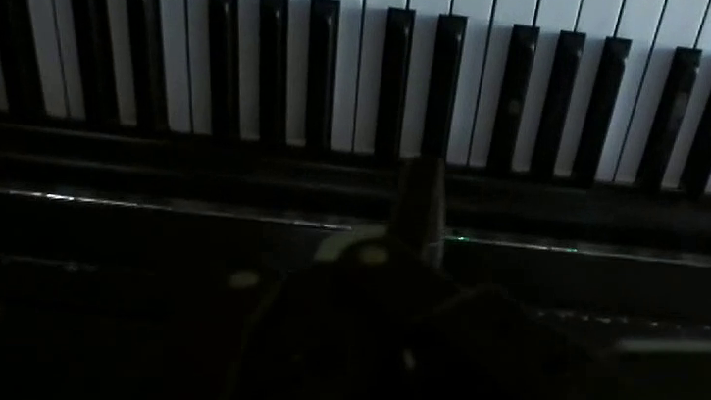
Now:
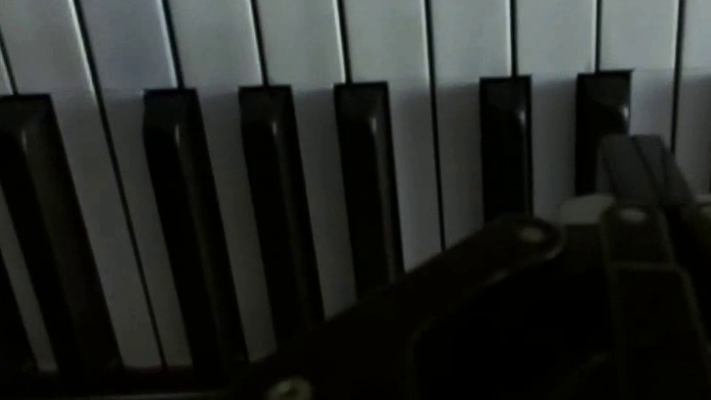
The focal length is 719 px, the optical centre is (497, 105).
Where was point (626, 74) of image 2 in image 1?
[464, 18]
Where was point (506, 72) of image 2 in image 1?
[402, 6]
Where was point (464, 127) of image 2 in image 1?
[376, 30]
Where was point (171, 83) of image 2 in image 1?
out of view
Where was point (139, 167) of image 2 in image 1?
[199, 21]
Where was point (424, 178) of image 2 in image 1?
[351, 54]
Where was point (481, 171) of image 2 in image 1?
[382, 55]
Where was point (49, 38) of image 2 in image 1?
out of view
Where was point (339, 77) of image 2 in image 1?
out of view
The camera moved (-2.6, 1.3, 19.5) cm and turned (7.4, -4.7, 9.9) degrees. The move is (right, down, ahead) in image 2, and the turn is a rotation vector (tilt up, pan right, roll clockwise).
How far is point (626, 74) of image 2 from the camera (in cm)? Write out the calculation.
Same point in image 1: (464, 18)
Lens distortion: small
Corrected for the turn = (464, 18) rotated by (-7.4, 4.7, -9.9) degrees = (516, 113)
Disparity in x = 516 − 626 = -110 px
Pixels from centre = 516 − 497 = 19 px
Depth = (focal length × move right − pixels from centre × move ahead) / disparity = (719 × (-2.6) − 19 × 19.5) / (-110) = (-1869.4 − 370.5) / (-110) = -2239.9 / (-110) = 20.4 cm
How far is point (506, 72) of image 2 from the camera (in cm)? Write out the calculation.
Same point in image 1: (402, 6)
Lens distortion: small
Corrected for the turn = (402, 6) rotated by (-7.4, 4.7, -9.9) degrees = (454, 112)
Disparity in x = 454 − 506 = -52 px
Pixels from centre = 454 − 497 = -43 px
Depth = (focal length × move right − pixels from centre × move ahead) / disparity = (719 × (-2.6) − (-43) × 19.5) / (-52) = (-1869.4 − (-838.5)) / (-52) = -1030.9 / (-52) = 19.8 cm
